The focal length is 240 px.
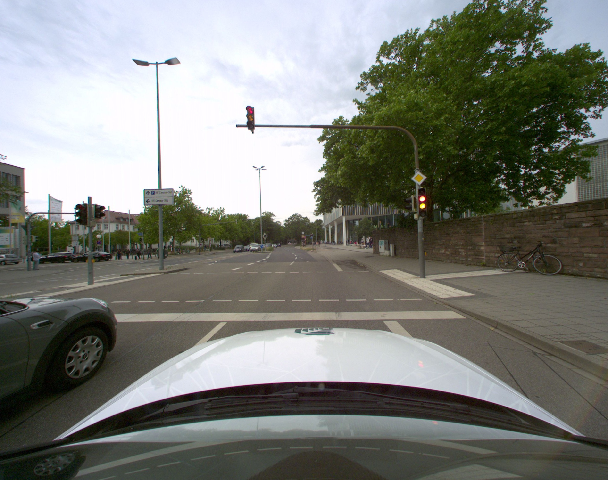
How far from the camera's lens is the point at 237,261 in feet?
66.6

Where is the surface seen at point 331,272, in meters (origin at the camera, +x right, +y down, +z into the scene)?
(1.36, 1.61, 11.82)

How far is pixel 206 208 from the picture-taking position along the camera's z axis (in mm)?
58336

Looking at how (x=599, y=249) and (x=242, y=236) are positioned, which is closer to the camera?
(x=599, y=249)

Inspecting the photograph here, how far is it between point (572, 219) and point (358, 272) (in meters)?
7.56

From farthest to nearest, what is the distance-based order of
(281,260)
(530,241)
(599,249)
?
1. (281,260)
2. (530,241)
3. (599,249)

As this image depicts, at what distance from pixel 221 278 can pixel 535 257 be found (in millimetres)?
11720

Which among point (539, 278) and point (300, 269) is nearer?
point (539, 278)

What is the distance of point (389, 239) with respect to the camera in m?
19.9

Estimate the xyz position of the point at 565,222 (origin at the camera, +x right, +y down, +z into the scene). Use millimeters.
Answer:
(8289, -536, 7225)

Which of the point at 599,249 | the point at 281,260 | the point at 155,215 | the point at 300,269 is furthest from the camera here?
the point at 155,215

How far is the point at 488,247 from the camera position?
33.0 feet

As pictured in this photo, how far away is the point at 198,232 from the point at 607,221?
52.7 m

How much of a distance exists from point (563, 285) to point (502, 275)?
6.62 feet

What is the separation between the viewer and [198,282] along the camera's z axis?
30.1 ft

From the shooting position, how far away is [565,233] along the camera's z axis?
7263 mm

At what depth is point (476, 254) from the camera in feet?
35.1

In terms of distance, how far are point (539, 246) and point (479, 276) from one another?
2262mm

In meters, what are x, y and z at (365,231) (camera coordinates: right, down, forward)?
(12.29, -1.59, 46.81)

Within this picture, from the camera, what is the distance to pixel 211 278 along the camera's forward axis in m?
10.4

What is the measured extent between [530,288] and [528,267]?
3.36 meters

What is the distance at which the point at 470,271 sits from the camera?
922cm
